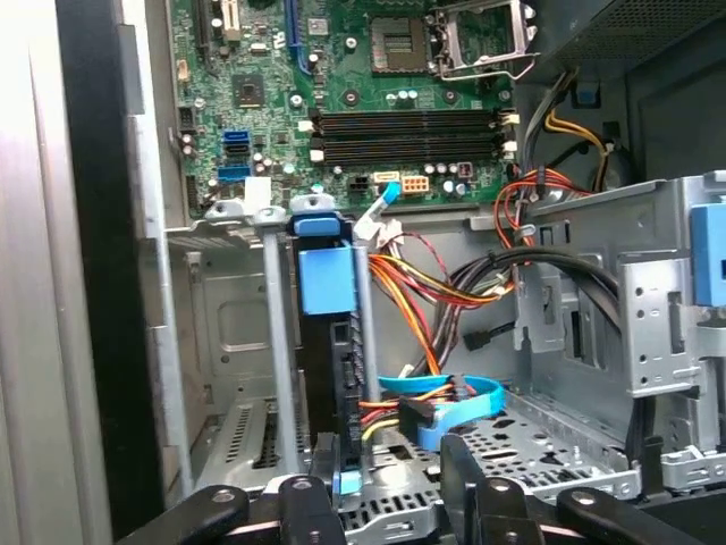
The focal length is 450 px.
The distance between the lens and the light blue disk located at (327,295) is 181 mm.
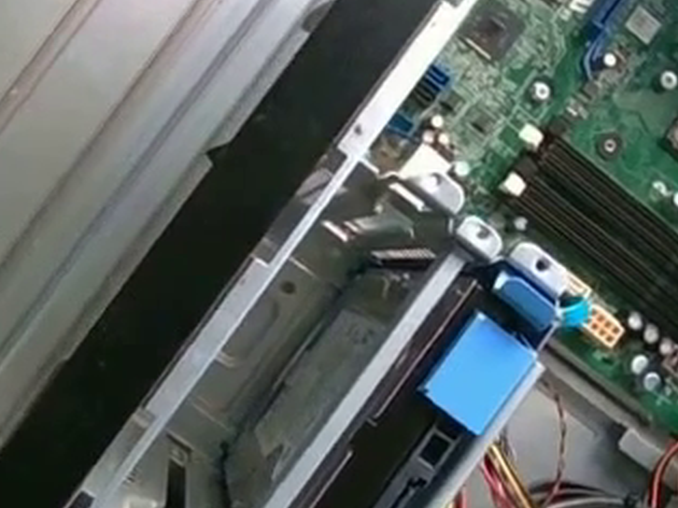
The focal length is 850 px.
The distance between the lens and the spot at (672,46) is 380 mm.
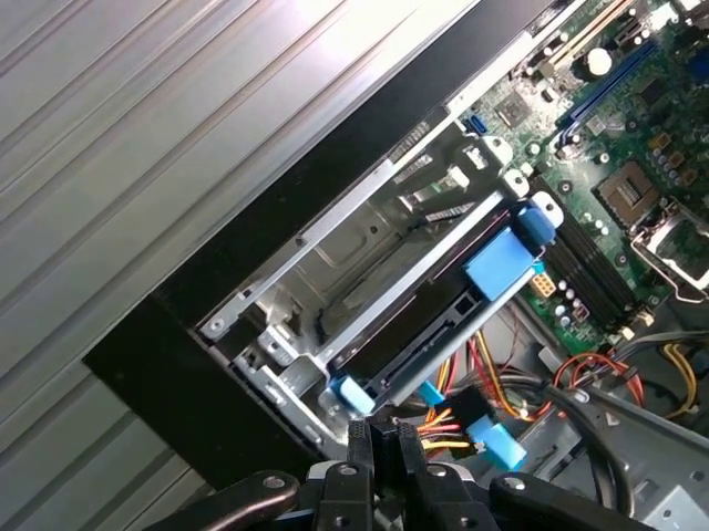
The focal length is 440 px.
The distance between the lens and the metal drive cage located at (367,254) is 335 mm.
